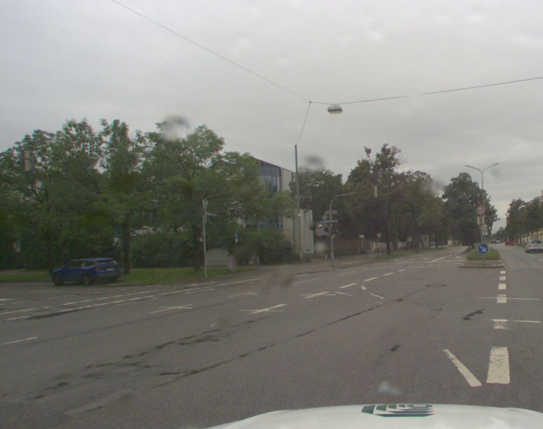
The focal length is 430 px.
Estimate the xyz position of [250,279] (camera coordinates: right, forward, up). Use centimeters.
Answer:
(-96, 2574, -369)

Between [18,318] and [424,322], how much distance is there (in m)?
12.2

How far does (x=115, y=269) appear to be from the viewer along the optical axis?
31.0 m

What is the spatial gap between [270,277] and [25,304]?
37.1 feet

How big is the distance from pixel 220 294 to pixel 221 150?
16.4 metres

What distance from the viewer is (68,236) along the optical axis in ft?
174

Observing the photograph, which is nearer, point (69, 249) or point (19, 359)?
point (19, 359)

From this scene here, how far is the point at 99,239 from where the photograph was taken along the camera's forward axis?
169 ft

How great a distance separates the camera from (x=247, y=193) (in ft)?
125

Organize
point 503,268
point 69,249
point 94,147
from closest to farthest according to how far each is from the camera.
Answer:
point 503,268
point 94,147
point 69,249

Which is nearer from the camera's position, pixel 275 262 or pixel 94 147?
pixel 94 147

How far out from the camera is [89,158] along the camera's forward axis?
32553mm

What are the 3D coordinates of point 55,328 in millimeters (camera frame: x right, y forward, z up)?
(-4597, 11325, -2576)

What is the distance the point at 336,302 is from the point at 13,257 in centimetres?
6008

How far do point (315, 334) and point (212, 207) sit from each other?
2381 centimetres

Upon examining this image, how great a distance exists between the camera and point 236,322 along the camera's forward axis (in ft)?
32.5

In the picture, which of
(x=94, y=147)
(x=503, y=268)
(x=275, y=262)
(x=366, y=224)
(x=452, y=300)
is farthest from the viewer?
(x=366, y=224)

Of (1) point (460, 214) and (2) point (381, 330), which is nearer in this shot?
(2) point (381, 330)

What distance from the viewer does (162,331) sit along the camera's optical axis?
9523mm

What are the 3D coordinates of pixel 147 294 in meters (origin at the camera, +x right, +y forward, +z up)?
(-5.00, 20.79, -3.45)

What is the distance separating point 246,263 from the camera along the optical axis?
4262 centimetres

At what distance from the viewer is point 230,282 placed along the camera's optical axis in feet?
81.0

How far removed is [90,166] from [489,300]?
30446mm
